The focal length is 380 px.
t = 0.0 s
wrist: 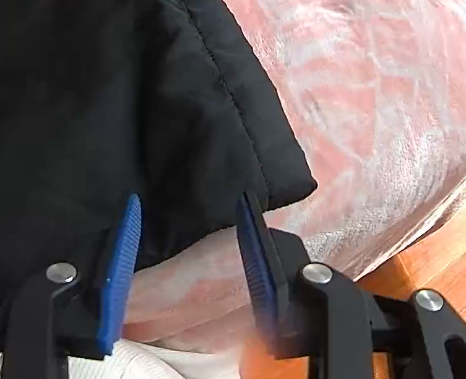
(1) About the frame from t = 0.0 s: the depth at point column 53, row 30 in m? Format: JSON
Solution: {"value_m": 0.181}
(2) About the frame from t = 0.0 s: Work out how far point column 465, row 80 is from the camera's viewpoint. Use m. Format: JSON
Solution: {"value_m": 0.224}
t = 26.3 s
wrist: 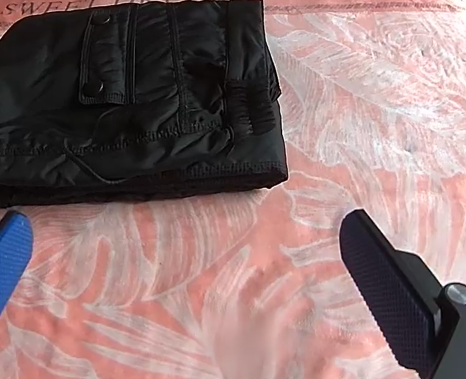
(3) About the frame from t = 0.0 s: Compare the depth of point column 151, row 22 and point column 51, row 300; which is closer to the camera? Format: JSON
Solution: {"value": "point column 51, row 300"}
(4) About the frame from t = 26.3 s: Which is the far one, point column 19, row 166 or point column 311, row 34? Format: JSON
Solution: {"value": "point column 311, row 34"}
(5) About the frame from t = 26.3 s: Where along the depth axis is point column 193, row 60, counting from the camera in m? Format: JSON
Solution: {"value_m": 0.316}
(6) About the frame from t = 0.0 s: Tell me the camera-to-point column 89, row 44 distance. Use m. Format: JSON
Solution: {"value_m": 0.178}
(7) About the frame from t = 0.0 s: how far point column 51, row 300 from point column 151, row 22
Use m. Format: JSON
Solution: {"value_m": 0.160}
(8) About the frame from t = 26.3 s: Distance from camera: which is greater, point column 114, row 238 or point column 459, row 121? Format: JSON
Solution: {"value": "point column 459, row 121"}
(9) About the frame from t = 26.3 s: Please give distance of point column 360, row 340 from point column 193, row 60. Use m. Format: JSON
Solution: {"value_m": 0.269}
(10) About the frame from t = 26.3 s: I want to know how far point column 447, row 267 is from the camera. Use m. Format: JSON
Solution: {"value_m": 0.296}
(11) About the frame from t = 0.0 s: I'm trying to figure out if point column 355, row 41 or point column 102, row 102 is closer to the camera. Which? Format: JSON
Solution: {"value": "point column 102, row 102"}
